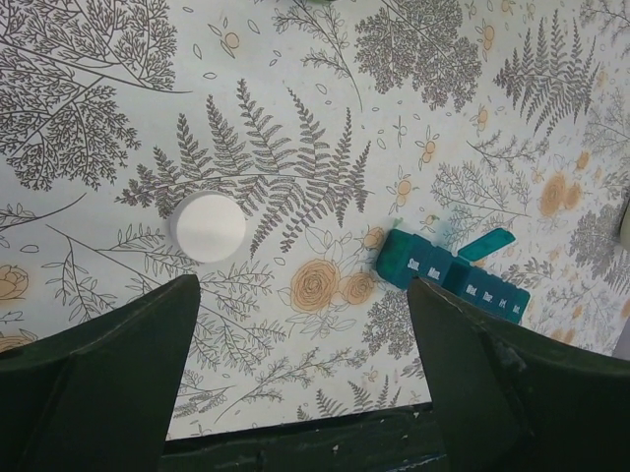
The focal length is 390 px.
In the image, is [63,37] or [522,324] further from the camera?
[522,324]

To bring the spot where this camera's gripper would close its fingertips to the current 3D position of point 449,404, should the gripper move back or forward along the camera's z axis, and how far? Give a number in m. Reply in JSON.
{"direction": "back", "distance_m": 0.041}

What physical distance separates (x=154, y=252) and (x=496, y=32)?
290mm

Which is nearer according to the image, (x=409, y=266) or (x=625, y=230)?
(x=409, y=266)

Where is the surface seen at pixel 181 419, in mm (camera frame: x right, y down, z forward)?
(-81, 115, 246)

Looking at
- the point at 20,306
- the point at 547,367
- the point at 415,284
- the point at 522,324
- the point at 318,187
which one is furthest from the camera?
the point at 522,324

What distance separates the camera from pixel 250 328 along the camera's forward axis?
25.3cm

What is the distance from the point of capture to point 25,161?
0.17 metres

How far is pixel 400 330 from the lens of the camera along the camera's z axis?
331mm

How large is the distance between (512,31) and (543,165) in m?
0.14

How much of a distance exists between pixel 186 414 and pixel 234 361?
0.147 feet

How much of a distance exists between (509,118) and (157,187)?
28.9 cm

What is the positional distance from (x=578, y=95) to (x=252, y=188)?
343 mm

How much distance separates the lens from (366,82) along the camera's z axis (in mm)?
243

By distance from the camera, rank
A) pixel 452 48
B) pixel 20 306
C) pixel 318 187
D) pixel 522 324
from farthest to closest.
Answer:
pixel 522 324 > pixel 452 48 > pixel 318 187 > pixel 20 306

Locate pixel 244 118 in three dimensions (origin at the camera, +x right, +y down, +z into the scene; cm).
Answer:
(-3.4, -6.6, 21.1)

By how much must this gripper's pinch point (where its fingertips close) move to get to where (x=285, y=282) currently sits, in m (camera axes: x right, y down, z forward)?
(-0.013, 0.011, 0.107)

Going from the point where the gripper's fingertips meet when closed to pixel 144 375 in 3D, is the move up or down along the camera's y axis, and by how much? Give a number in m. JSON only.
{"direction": "down", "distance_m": 0.018}

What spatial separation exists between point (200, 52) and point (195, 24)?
0.50 inches

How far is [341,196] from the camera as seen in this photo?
10.17 inches

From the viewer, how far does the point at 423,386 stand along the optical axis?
1.233 feet

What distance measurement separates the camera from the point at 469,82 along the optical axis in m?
0.29

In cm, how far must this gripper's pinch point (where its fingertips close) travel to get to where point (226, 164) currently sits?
9.7

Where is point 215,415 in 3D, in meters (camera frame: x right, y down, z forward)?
(-0.062, 0.118, 0.258)

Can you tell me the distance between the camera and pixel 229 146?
21.1 cm

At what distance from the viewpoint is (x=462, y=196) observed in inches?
12.68

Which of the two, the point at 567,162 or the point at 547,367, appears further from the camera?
the point at 567,162
